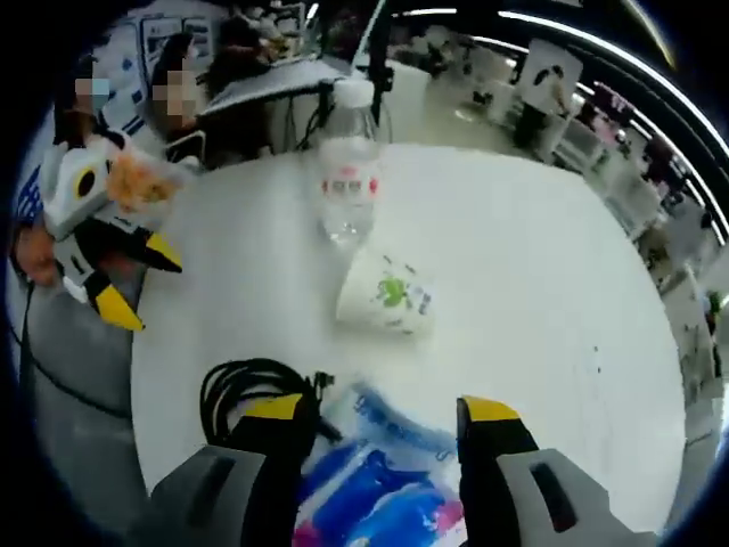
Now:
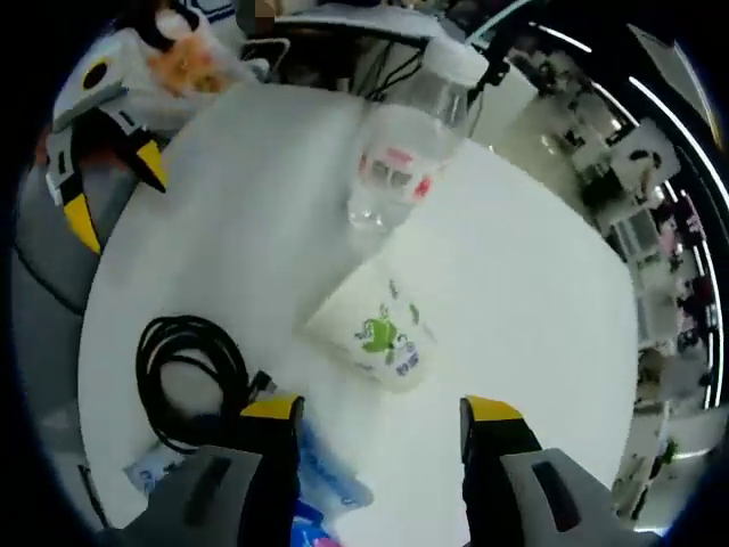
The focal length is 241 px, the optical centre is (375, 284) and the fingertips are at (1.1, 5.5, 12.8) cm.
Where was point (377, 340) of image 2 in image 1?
[392, 294]
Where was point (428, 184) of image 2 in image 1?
[376, 181]
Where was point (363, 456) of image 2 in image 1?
[427, 402]
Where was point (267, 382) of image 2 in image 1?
[324, 378]
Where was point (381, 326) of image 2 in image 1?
[390, 283]
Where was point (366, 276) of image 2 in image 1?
[363, 260]
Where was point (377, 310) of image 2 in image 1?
[382, 275]
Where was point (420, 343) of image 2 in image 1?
[426, 287]
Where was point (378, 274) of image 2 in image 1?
[372, 256]
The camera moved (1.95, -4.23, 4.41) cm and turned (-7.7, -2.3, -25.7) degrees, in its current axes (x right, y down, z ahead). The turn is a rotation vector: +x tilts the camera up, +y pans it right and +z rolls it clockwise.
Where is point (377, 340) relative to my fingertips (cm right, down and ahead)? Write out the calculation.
Same point in image 1: (392, 294)
Lens distortion: small
With the camera's turn undone = (392, 294) rotated by (7.7, 2.3, 25.7) degrees = (403, 271)
Shift in y = 271 - 340 = -69 px
Pixels from centre = 271 - 284 = -13 px
Depth = (focal length · move down - pixels from centre · move ahead) / shift = (241 · (-4.23) - (-13) · 4.41) / (-69) = (-1019.43 - (-57.33)) / (-69) = -962.1 / (-69) = 13.9 cm
Right of the camera = (x - centre x) · depth / focal length = (377 - 375) · 13.9 / 241 = 0.1 cm
Down from the camera = (y - centre y) · depth / focal length = (340 - 284) · 13.9 / 241 = 3.2 cm
Offset = (right, down, depth) - fingertips = (0.1, 3.2, 13.9) - (1.1, 5.5, 12.8) = (-1.0, -2.3, 1.1) cm
Between the fingers? no
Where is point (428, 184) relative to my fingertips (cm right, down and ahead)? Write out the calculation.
Same point in image 1: (376, 181)
Lens distortion: small
With the camera's turn undone = (376, 181) rotated by (7.7, 2.3, 25.7) degrees = (441, 155)
Shift in y = 155 - 184 = -29 px
Pixels from centre = 155 - 284 = -129 px
Depth = (focal length · move down - pixels from centre · move ahead) / shift = (241 · (-4.23) - (-129) · 4.41) / (-29) = (-1019.43 - (-568.89)) / (-29) = -450.54 / (-29) = 15.5 cm
Right of the camera ≈ 3.8 cm
Down from the camera ≈ -7.0 cm
Offset = (right, down, depth) - fingertips = (3.8, -7.0, 15.5) - (1.1, 5.5, 12.8) = (2.7, -12.5, 2.7) cm
Between the fingers? no
